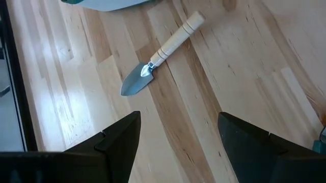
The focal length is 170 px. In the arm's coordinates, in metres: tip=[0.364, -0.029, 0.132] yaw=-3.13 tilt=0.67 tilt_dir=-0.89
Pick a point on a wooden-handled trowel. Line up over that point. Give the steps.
Wooden-handled trowel: at (160, 53)
Where the gripper would land: (213, 120)
Gap right in the picture ≈ -0.063 m
Gap up in the picture ≈ 0.094 m
Picture right, in the arm's axes = (cos(yaw), sin(yaw)) = (cos(-3.13), sin(-3.13)) = (-1.000, -0.012)
Picture up, in the arm's axes = (-sin(yaw), cos(yaw)) = (0.012, -1.000)
Move = gap right × picture right + gap up × picture up = -0.063 × (-1.000, -0.012) + 0.094 × (0.012, -1.000) = (0.064, -0.093) m
New position = tip + move = (0.364, -0.029) + (0.064, -0.093) = (0.428, -0.122) m
Length of the move = √(0.064² + (-0.093)²) = 0.113 m
Lined up before moving (within 0.02 m)? 0.113 ≥ 0.02, so no
